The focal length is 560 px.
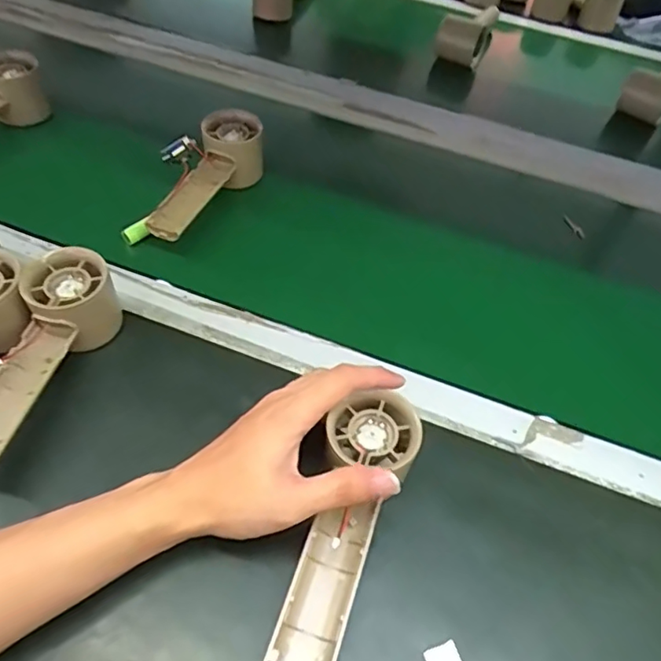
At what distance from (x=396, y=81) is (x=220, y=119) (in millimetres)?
865

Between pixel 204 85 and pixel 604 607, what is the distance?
672 mm

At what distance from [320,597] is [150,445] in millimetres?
166

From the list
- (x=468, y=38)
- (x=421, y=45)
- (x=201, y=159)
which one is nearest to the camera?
(x=201, y=159)

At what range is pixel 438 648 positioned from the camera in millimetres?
318

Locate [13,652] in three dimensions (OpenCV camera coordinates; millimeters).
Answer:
(-163, 166, 301)

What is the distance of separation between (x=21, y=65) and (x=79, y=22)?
172 mm

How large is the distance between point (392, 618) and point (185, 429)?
0.619 feet

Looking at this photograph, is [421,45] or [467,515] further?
[421,45]

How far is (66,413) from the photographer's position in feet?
1.32

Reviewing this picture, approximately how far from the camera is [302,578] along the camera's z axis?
313 mm

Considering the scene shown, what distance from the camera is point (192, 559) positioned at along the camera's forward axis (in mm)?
330

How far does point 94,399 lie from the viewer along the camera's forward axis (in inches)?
16.22

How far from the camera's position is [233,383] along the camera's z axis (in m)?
0.43

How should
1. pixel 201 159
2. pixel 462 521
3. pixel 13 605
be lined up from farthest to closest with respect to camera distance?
pixel 201 159 → pixel 462 521 → pixel 13 605

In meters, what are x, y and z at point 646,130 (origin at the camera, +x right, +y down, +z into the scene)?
(0.428, -0.270, 0.742)

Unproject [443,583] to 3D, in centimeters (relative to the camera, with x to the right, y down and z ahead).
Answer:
(6.6, 14.7, 33.1)

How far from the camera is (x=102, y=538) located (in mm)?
301

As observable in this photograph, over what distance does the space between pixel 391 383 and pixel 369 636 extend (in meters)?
0.14

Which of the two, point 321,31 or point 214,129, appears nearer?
point 214,129

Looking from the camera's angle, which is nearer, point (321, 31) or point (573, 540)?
point (573, 540)

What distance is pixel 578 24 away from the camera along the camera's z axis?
0.88 m

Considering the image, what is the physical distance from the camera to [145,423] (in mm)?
412
